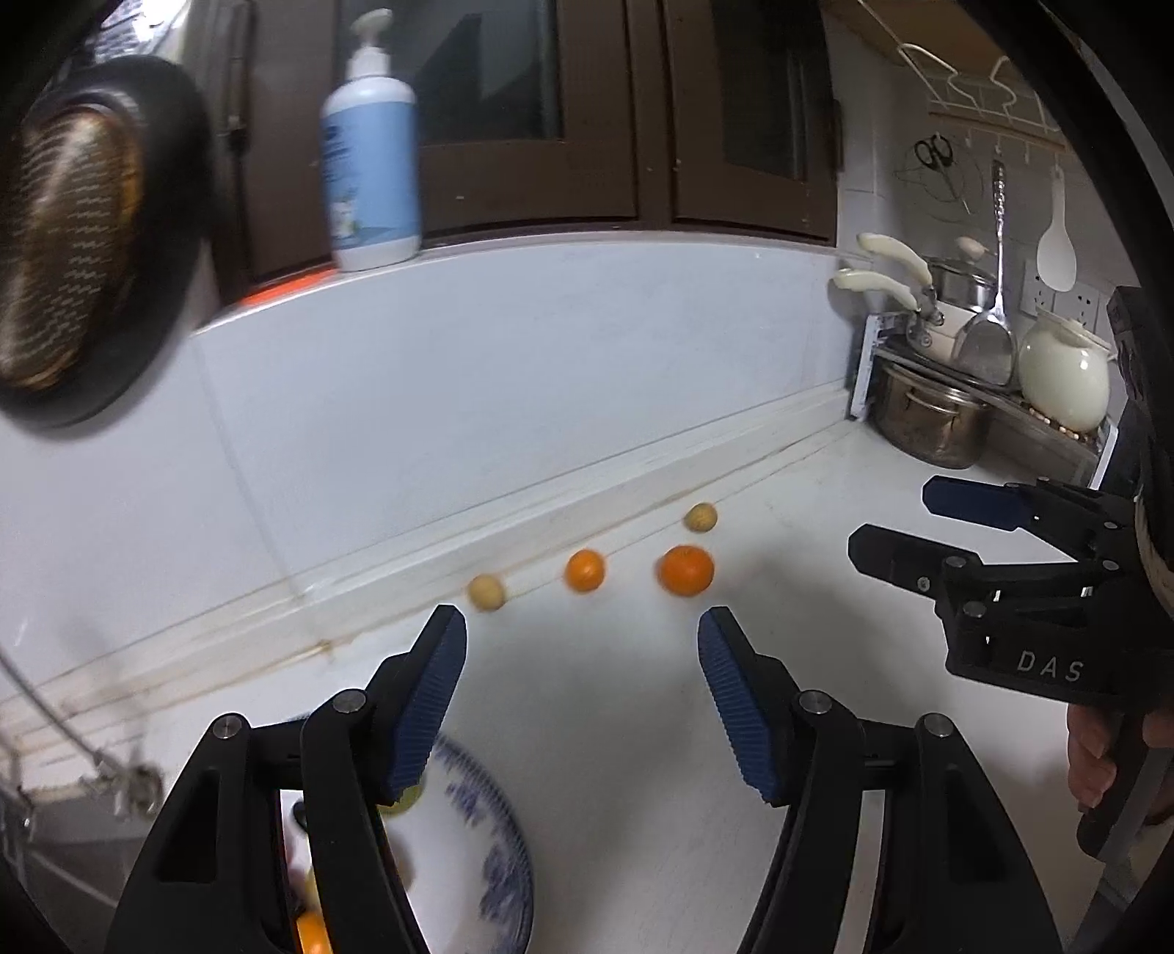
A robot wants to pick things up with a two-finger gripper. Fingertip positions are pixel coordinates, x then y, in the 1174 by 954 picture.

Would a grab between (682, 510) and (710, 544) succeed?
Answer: Yes

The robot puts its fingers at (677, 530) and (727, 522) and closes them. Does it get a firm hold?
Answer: Yes

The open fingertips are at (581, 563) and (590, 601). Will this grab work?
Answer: Yes

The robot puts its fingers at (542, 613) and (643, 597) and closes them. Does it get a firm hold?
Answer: No

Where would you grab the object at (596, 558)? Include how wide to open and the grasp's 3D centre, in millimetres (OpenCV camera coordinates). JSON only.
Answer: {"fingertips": [[536, 589], [632, 571]], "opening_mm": 76, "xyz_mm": [3, 64, 347]}

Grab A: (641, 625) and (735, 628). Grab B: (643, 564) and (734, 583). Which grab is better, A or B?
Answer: B

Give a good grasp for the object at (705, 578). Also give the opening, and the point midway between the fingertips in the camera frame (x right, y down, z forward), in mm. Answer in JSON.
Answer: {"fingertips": [[646, 593], [720, 566]], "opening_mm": 67, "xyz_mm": [80, 63, 340]}

